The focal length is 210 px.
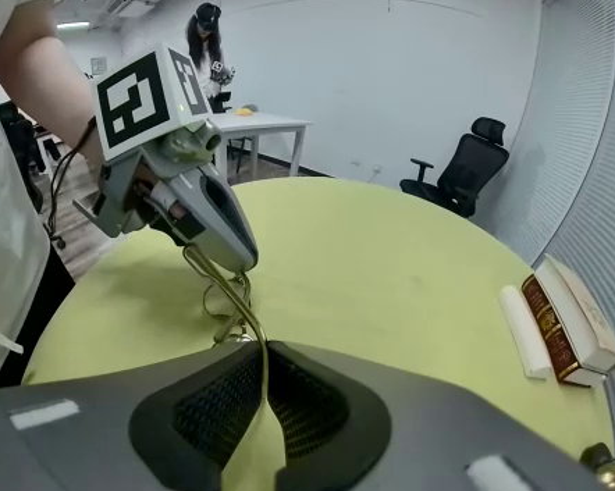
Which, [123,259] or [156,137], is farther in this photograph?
[123,259]

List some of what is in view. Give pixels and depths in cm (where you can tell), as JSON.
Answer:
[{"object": "lenses", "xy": [228, 309], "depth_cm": 21.7}, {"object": "office chair", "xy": [459, 167]}]

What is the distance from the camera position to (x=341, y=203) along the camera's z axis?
0.483 metres

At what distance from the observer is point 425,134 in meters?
1.883

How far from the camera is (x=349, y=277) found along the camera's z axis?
0.981ft

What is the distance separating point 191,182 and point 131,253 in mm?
204

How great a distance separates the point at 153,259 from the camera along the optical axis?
24.2 centimetres

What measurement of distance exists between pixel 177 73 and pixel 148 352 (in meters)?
0.239

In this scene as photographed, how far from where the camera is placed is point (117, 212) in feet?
0.412

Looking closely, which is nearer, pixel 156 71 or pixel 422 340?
pixel 156 71

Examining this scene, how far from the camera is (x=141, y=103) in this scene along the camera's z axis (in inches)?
3.30

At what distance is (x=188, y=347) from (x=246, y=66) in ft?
11.309

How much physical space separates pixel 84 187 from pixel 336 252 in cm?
318.1

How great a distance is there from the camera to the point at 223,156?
41.09 inches

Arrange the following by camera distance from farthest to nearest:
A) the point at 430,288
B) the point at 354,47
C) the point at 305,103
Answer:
the point at 305,103 > the point at 354,47 > the point at 430,288

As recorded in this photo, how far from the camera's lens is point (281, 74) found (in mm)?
2199

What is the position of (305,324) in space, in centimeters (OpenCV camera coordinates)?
(-0.1, 8.7, 22.6)

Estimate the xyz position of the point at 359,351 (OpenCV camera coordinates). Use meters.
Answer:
(0.058, 0.112, 0.214)
